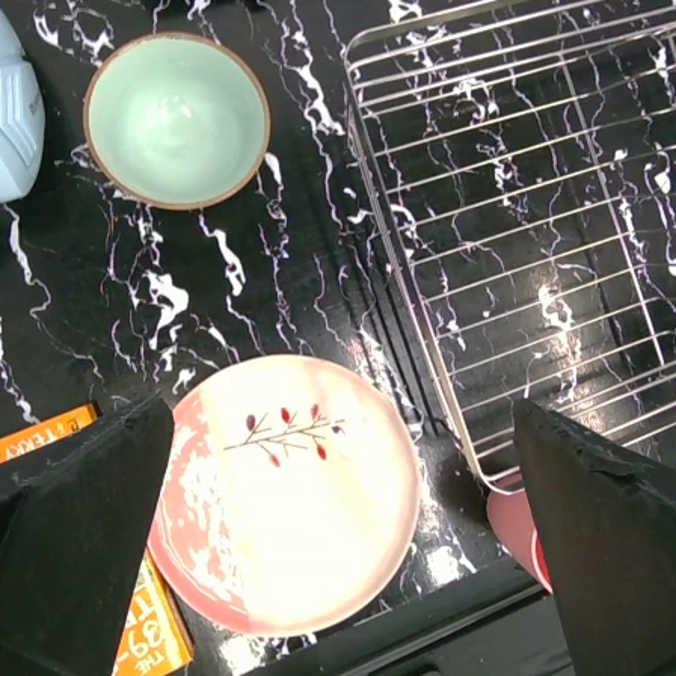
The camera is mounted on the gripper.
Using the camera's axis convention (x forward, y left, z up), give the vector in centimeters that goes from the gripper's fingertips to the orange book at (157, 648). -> (26.0, 13.5, -20.5)
